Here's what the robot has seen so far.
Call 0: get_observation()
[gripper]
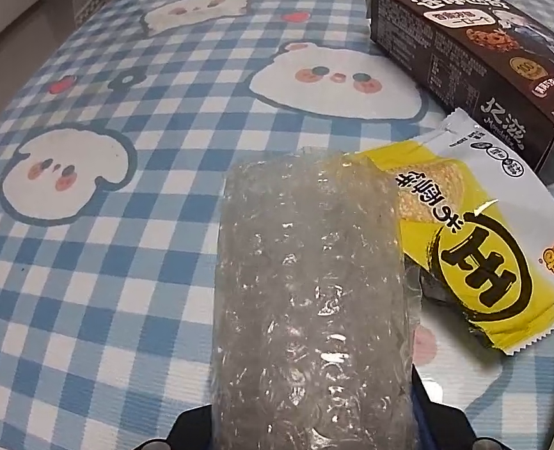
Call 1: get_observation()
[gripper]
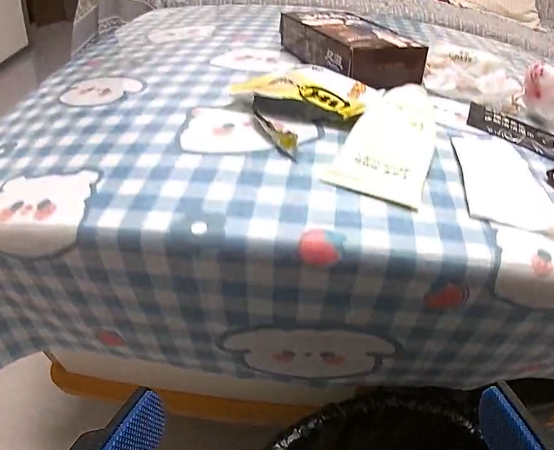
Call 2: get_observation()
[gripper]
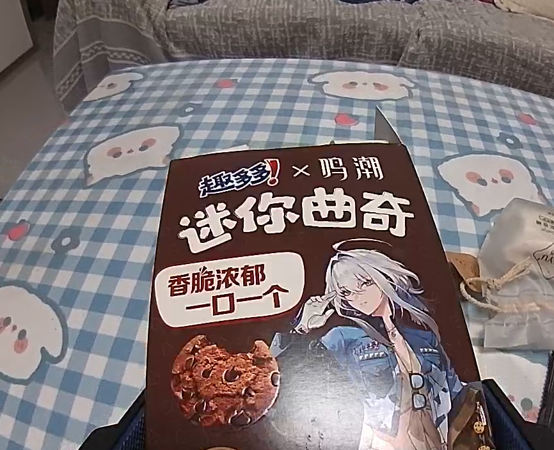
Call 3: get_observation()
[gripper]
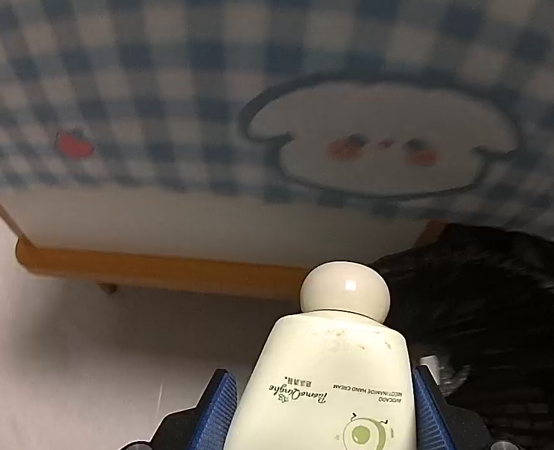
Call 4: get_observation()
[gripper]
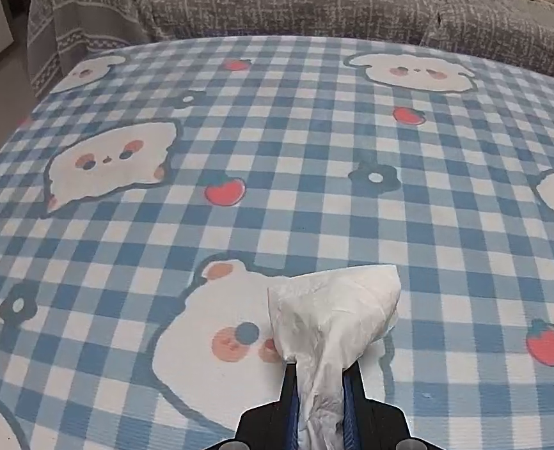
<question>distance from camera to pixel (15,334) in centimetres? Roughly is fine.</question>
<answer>17 cm.</answer>
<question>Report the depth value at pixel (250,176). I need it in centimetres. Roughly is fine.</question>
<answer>23 cm.</answer>
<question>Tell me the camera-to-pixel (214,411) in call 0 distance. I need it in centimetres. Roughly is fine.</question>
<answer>9 cm.</answer>
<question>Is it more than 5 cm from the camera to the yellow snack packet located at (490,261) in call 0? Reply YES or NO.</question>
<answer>YES.</answer>
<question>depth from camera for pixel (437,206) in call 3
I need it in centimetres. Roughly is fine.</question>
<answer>20 cm.</answer>
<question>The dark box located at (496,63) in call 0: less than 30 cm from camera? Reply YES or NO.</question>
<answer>YES.</answer>
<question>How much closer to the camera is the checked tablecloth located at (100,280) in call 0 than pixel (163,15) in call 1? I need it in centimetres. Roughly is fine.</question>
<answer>46 cm.</answer>
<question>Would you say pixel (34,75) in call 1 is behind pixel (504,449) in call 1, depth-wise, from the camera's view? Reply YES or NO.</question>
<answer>YES.</answer>
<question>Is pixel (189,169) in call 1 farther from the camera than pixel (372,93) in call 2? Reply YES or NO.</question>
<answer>NO.</answer>
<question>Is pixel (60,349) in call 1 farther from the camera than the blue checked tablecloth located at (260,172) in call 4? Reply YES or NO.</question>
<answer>YES.</answer>
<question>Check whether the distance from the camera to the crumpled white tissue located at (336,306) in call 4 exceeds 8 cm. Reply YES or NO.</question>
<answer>YES.</answer>
